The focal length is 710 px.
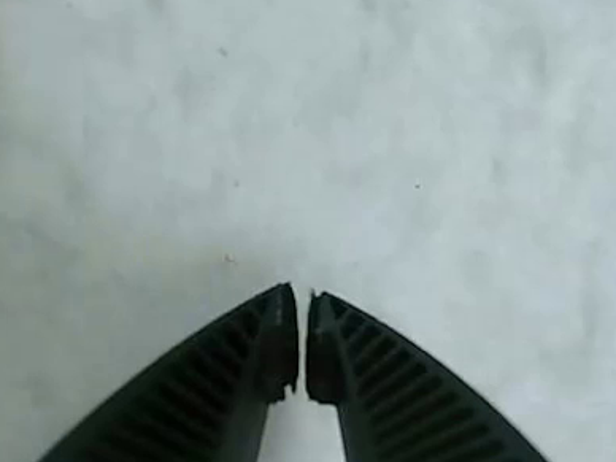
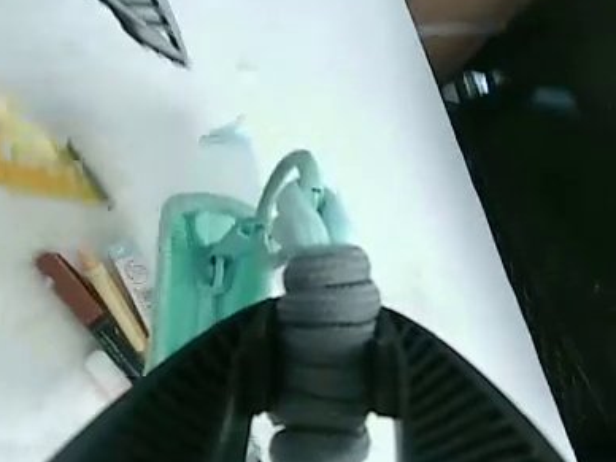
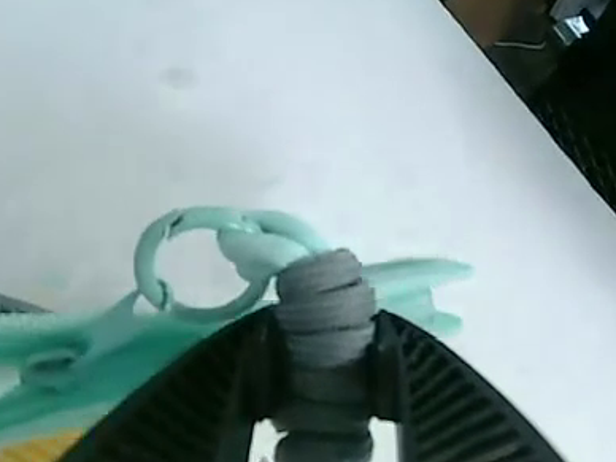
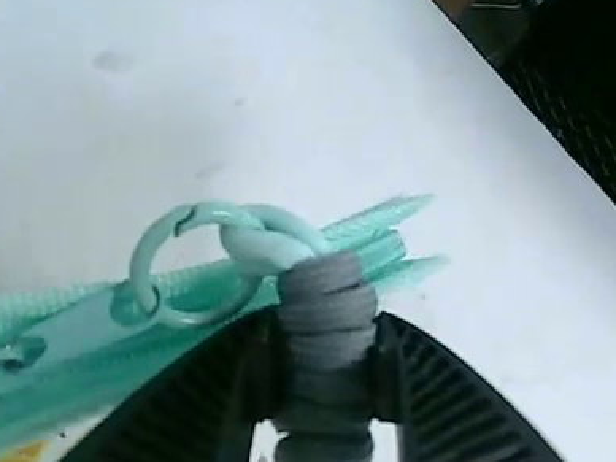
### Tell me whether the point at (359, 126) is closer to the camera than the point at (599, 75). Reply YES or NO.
YES

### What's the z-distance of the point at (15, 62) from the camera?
About 37.2 centimetres

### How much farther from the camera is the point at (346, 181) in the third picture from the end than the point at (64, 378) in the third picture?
34.3 centimetres

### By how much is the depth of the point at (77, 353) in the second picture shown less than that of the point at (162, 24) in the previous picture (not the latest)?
7.8 centimetres

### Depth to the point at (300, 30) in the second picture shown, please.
About 52.2 centimetres

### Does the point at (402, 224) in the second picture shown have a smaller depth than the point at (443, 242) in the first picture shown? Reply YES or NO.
NO

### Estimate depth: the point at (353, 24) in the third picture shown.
About 47.6 centimetres

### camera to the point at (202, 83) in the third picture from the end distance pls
About 45.1 centimetres

